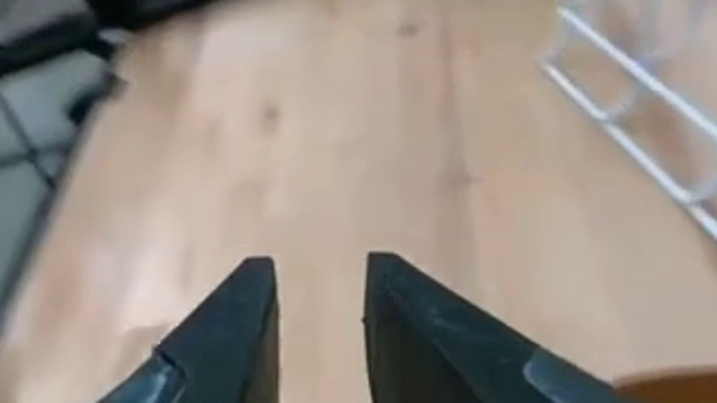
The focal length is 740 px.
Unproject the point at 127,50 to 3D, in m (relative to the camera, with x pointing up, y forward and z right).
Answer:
(0.152, 0.712, -0.232)

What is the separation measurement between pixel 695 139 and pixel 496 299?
0.131 m

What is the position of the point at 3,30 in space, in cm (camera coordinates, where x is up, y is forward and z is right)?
(19.8, 79.8, -41.2)

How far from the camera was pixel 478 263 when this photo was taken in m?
0.381

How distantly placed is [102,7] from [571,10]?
46.2 centimetres

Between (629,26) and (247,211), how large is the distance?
25.9cm

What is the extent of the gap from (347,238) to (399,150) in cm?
7.2

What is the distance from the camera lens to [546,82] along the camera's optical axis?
1.509ft

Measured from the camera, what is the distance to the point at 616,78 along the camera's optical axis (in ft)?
1.447

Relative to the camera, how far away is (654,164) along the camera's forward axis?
1.269 ft

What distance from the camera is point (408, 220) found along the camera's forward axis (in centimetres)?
41.8

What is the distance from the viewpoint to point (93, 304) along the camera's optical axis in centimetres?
45.6

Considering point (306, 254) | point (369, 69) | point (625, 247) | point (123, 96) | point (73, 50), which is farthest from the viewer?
point (73, 50)

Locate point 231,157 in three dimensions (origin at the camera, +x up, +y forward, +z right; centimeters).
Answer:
(3.2, 51.9, -9.1)

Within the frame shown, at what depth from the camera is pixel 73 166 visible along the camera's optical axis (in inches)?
23.14

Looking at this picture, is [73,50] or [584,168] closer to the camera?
[584,168]

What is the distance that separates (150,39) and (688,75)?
0.491 meters

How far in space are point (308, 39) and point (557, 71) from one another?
21.6 cm

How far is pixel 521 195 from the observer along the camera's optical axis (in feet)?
1.324

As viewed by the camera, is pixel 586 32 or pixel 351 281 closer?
pixel 351 281

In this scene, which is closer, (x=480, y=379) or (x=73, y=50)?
(x=480, y=379)

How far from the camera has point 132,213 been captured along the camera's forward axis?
511 millimetres

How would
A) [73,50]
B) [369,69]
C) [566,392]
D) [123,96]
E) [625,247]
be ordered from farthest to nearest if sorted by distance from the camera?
[73,50]
[123,96]
[369,69]
[625,247]
[566,392]
